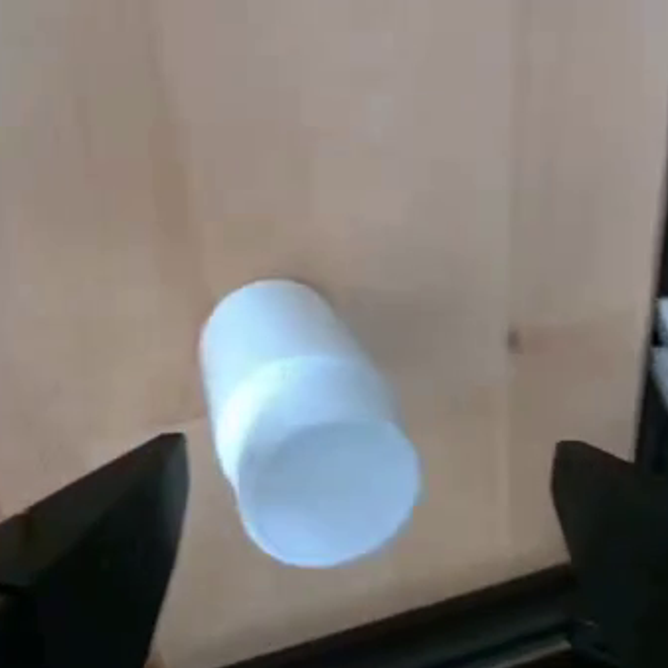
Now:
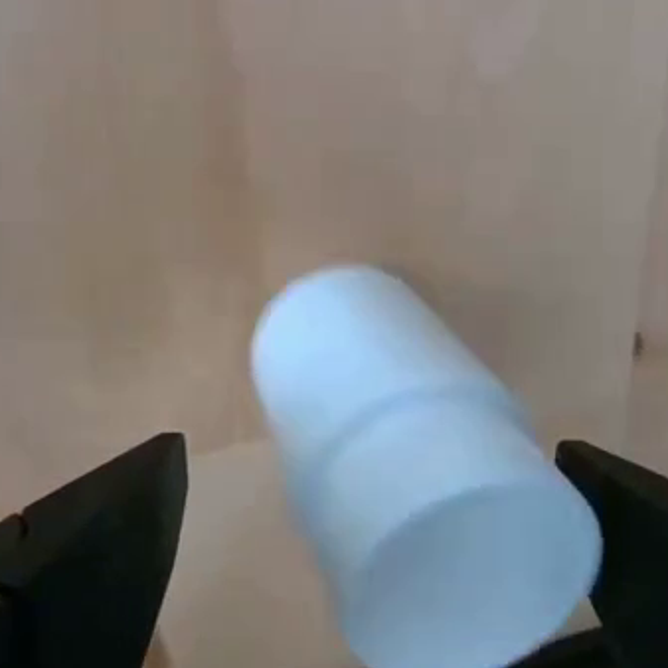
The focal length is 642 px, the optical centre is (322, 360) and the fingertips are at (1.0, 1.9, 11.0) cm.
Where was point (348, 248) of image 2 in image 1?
[272, 266]
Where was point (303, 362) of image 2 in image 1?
[229, 352]
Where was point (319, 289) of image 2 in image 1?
[244, 298]
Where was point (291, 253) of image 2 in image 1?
[228, 272]
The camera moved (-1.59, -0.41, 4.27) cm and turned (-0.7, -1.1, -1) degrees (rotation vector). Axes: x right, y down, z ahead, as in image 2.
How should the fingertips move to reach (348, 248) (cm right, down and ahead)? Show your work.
In image 1: (272, 266)
Lens distortion: small
Corrected for the turn = (272, 266) rotated by (0.7, 1.1, 1) degrees = (286, 257)
Shift in x = 286 - 348 = -62 px
Pixels from centre = 286 - 322 = -36 px
Depth = (focal length · move right - pixels from centre · move ahead) / shift = (642 · (-1.59) - (-36) · 4.27) / (-62) = (-1020.78 - (-153.72)) / (-62) = -867.06 / (-62) = 14.0 cm
Right of the camera = (x - centre x) · depth / focal length = (348 - 322) · 14.0 / 642 = 0.6 cm
Down from the camera = (y - centre y) · depth / focal length = (248 - 360) · 14.0 / 642 = -2.4 cm
From the fingertips = (right, down, depth) - fingertips = (0.6, -2.4, 14.0) - (1.0, 1.9, 11.0) = (-0.4, -4.3, 3.0) cm
Between the fingers? no
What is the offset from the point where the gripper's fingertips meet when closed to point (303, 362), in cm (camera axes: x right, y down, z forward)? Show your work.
In image 1: (229, 352)
Lens distortion: small
Corrected for the turn = (229, 352) rotated by (0.7, 1.1, 1) degrees = (242, 343)
Shift in x = 242 - 303 = -61 px
Pixels from centre = 242 - 322 = -80 px
Depth = (focal length · move right - pixels from centre · move ahead) / shift = (642 · (-1.59) - (-80) · 4.27) / (-61) = (-1020.78 - (-341.6)) / (-61) = -679.18 / (-61) = 11.1 cm
Right of the camera = (x - centre x) · depth / focal length = (303 - 322) · 11.1 / 642 = -0.3 cm
Down from the camera = (y - centre y) · depth / focal length = (362 - 360) · 11.1 / 642 = 0.0 cm
From the fingertips = (right, down, depth) - fingertips = (-0.3, 0.0, 11.1) - (1.0, 1.9, 11.0) = (-1.3, -1.9, 0.1) cm
Between the fingers? maybe
